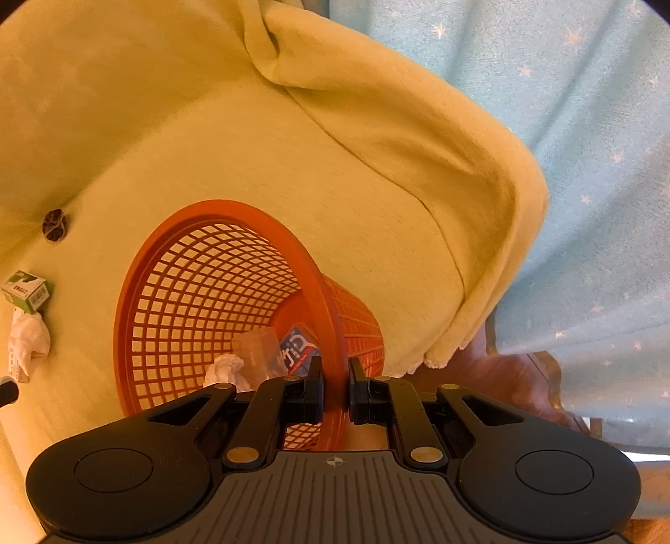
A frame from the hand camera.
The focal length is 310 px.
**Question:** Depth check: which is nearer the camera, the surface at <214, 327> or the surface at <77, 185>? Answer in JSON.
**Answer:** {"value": "surface at <214, 327>"}

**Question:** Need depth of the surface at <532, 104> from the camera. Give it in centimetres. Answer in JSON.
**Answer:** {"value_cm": 30.9}

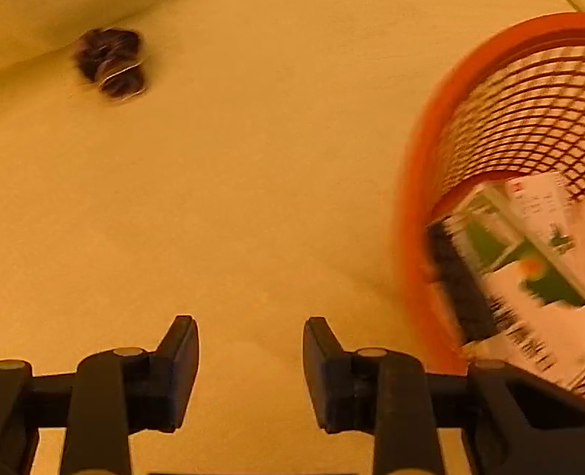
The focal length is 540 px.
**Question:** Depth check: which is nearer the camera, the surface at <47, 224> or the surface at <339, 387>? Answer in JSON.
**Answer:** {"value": "surface at <339, 387>"}

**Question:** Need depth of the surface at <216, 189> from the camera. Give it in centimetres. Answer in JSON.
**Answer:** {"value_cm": 37.8}

